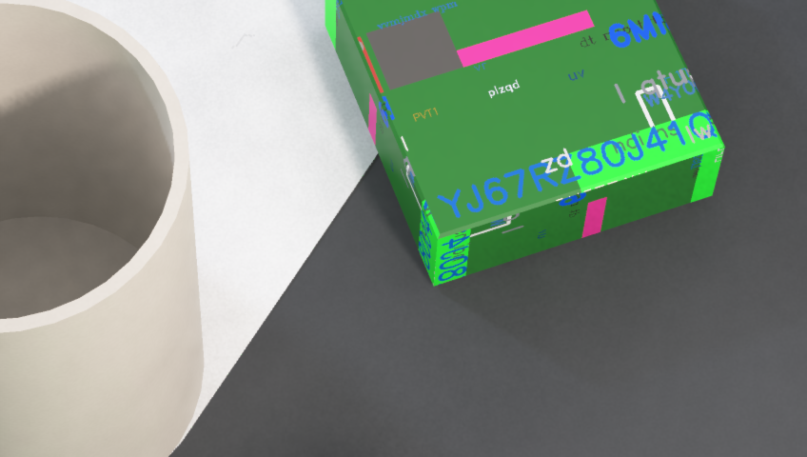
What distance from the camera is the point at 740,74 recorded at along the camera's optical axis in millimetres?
763

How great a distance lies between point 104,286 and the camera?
2.023 feet

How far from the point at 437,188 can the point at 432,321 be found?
35 millimetres

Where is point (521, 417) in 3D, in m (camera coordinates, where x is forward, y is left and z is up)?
(0.719, -0.028, -0.044)

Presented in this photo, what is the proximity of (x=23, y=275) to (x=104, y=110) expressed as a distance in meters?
0.067

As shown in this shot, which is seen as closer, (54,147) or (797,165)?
(54,147)

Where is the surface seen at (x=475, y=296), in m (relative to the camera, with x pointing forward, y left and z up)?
(0.733, -0.017, -0.016)

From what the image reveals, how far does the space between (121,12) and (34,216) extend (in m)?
0.062

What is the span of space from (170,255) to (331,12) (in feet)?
0.442

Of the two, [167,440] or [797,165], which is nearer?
[167,440]

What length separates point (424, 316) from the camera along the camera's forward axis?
28.75 inches

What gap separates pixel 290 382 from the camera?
0.722 m

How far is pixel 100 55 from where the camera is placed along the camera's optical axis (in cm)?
65.4

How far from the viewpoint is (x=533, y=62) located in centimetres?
73.1

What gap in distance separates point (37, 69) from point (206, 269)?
8.4 centimetres

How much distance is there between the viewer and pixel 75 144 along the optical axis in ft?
2.290

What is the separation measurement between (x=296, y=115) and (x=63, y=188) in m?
0.066

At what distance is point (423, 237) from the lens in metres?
0.726

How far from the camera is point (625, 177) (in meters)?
0.719

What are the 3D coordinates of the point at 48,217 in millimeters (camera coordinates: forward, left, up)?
(734, 85, 3)
